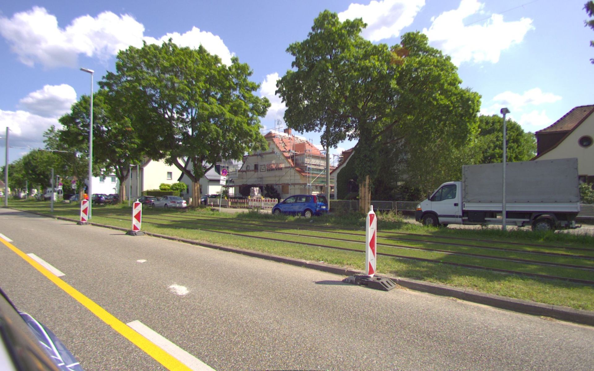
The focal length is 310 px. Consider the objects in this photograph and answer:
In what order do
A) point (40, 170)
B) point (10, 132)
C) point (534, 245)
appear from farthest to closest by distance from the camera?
1. point (40, 170)
2. point (10, 132)
3. point (534, 245)

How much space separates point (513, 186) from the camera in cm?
1211

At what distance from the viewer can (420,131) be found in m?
14.3

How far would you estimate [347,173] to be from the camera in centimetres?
3273

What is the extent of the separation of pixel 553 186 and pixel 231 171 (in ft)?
125

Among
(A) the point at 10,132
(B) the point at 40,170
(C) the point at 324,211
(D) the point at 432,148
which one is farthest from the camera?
(B) the point at 40,170

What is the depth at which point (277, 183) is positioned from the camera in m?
39.6

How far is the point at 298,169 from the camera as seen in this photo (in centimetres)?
3859

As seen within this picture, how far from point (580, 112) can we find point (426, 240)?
76.0 feet

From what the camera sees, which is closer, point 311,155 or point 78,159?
point 311,155

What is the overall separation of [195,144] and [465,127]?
18265 millimetres

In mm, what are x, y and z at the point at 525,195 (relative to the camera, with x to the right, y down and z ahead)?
(8941, 407, 11850)

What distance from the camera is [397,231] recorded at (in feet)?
41.8

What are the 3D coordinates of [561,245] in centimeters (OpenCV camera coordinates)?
(799, 175, 917)

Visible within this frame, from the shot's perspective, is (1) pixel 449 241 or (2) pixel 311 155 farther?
(2) pixel 311 155

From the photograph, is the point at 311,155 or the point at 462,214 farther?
the point at 311,155

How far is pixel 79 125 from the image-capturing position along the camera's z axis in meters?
35.4

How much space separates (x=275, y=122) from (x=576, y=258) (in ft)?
112

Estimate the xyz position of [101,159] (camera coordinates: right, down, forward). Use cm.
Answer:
(-2576, -323, 4176)

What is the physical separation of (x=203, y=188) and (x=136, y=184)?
1205 centimetres

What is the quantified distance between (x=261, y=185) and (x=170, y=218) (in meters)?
20.3

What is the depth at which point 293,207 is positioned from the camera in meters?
19.6

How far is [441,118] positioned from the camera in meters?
13.7
